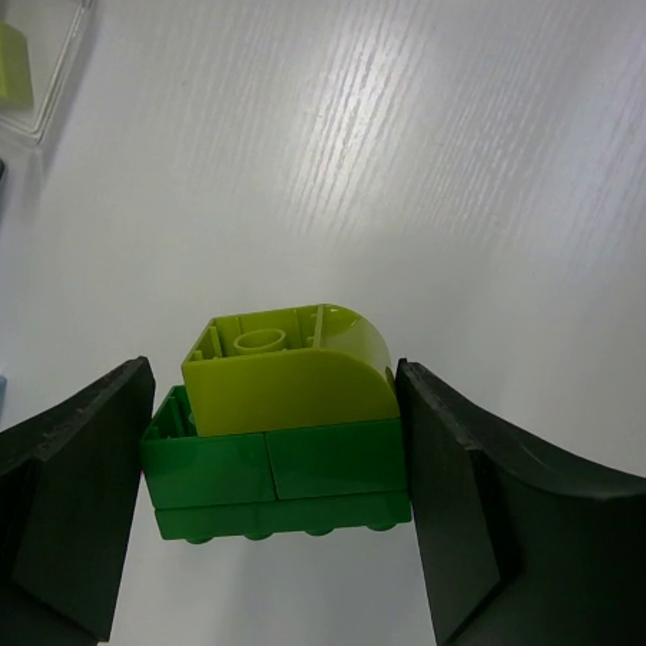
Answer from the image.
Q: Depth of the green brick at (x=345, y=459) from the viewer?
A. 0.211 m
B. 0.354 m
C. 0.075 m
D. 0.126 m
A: D
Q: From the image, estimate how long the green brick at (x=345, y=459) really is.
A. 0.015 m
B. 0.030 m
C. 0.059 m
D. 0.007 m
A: B
